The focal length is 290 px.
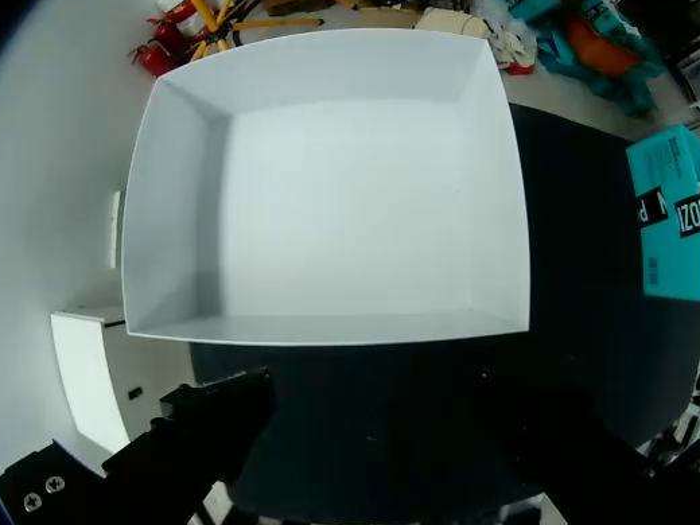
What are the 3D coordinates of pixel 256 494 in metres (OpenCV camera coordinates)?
(-0.172, 0.390, 0.345)

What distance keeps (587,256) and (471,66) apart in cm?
31.8

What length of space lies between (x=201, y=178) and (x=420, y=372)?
40.5 cm

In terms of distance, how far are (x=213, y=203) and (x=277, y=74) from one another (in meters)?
0.192

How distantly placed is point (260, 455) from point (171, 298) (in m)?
0.265

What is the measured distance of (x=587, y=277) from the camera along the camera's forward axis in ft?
1.047

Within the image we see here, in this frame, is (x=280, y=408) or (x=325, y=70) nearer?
(x=325, y=70)

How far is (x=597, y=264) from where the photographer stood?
31.8 cm

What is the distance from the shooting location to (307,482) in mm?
339

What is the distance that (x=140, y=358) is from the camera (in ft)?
3.274

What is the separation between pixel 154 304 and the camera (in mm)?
269

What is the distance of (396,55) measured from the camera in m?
0.249

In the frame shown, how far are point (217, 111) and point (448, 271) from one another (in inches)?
15.59

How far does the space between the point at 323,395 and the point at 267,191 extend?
274 millimetres

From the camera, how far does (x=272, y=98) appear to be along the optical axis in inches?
13.15

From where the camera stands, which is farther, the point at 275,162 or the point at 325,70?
the point at 275,162

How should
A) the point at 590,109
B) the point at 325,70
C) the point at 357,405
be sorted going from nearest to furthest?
the point at 325,70
the point at 357,405
the point at 590,109

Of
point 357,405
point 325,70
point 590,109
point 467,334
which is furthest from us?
point 590,109

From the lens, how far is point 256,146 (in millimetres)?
358

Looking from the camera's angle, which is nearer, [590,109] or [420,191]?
[420,191]

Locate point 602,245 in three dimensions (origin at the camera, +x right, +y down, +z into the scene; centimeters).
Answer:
(39.6, -3.3, 31.8)

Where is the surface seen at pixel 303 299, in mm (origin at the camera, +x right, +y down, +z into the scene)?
(-58, 45, 347)

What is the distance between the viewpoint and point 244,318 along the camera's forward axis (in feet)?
1.089
